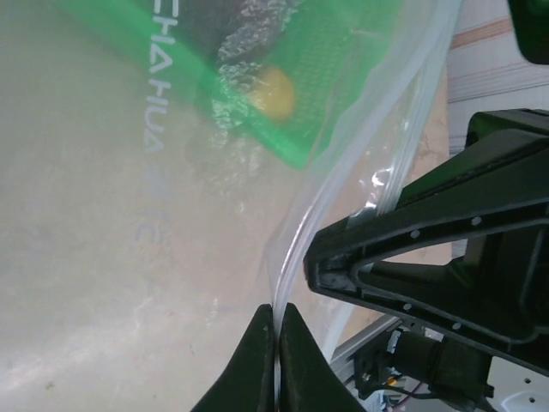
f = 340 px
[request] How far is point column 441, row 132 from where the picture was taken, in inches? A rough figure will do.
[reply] Point column 441, row 132 sits about 25 in away.
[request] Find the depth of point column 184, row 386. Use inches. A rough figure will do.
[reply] Its depth is about 11 in.
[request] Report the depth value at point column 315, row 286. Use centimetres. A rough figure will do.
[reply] Somewhere near 11 cm.
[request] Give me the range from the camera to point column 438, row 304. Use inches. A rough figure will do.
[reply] Roughly 4 in from the viewpoint.
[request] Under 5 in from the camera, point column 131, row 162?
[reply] Nope
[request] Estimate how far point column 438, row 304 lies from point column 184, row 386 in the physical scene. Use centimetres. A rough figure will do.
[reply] Straight line: 25 cm.
